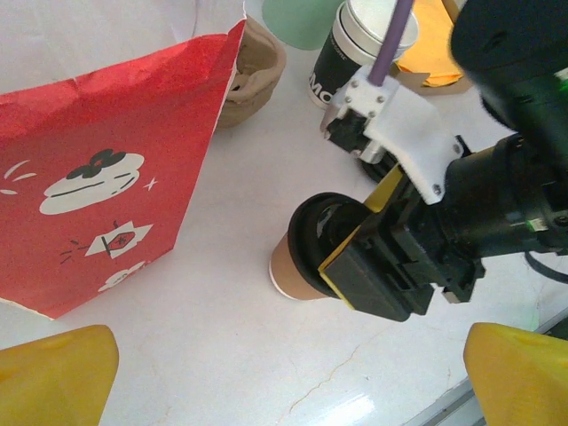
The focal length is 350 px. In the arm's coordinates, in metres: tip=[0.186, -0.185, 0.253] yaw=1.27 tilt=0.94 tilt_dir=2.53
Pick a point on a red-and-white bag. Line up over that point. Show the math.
Red-and-white bag: at (98, 196)
Spot straight below the gripper: (184, 362)
Offset right in the picture ≈ -0.063 m
Offset up in the picture ≈ 0.058 m
Picture right, in the arm's axes = (cos(yaw), sin(yaw)) = (cos(1.27), sin(1.27)) = (0.296, 0.955)
Picture up, in the arm's axes = (-sin(yaw), cos(yaw)) = (-0.955, 0.296)
Move = offset right · picture right + offset up · picture up = -0.063 · (0.296, 0.955) + 0.058 · (-0.955, 0.296) = (-0.074, -0.043) m
Goal = tip + move = (0.186, -0.185) + (-0.074, -0.043) = (0.112, -0.228) m
Length of the move = √((-0.074)² + (-0.043)²) = 0.086 m
Lined up to begin with (within 0.02 m)? 0.086 ≥ 0.02, so no
